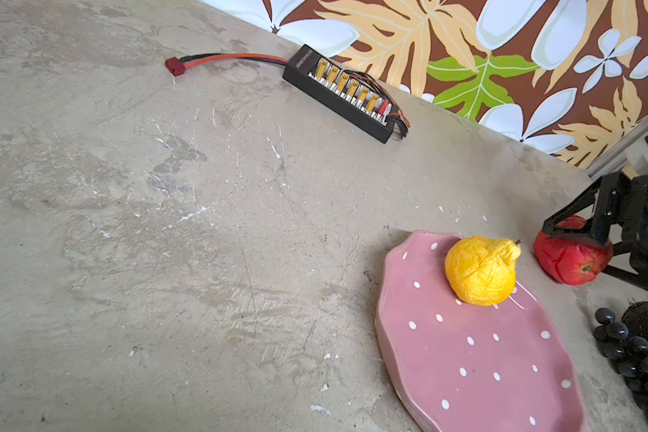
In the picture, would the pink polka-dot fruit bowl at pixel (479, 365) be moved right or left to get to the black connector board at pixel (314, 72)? left
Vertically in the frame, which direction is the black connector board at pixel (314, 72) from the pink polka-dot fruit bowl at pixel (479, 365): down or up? up
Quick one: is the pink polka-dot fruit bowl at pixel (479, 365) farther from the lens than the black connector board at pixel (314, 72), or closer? closer
